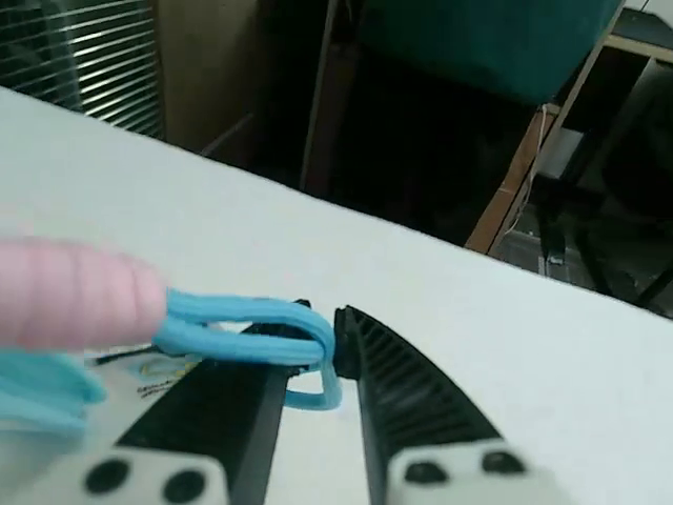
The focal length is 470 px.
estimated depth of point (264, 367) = 11.3 cm
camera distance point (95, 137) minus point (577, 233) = -176.7 cm
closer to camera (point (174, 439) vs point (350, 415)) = Point (174, 439)
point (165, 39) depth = 100.4 cm
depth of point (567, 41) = 79.2 cm
